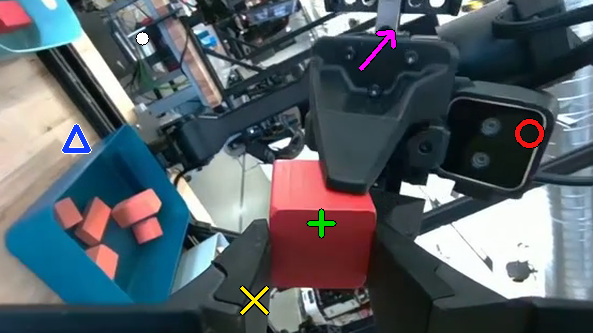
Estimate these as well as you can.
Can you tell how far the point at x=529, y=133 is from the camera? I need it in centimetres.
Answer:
About 17.1 cm.
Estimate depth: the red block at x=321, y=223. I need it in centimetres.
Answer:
About 9.3 cm.
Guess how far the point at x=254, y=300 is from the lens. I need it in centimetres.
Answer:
About 7.3 cm.
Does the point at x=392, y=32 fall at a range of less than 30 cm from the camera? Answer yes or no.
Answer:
Yes.
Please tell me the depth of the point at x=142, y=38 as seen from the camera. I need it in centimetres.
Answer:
About 249.8 cm.
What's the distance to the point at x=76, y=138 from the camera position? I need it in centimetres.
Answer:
About 50.2 cm.
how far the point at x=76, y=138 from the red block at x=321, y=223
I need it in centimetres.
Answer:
About 53.0 cm.
